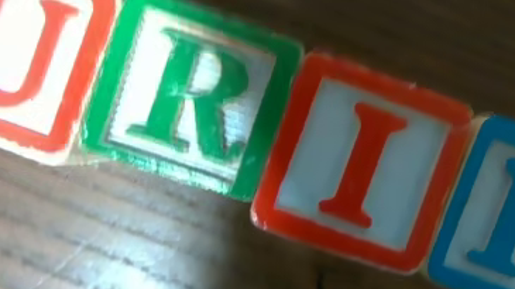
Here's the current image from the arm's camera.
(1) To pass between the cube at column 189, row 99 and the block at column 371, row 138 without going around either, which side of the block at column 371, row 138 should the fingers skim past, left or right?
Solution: left
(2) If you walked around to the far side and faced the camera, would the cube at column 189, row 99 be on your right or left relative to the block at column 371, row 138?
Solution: right
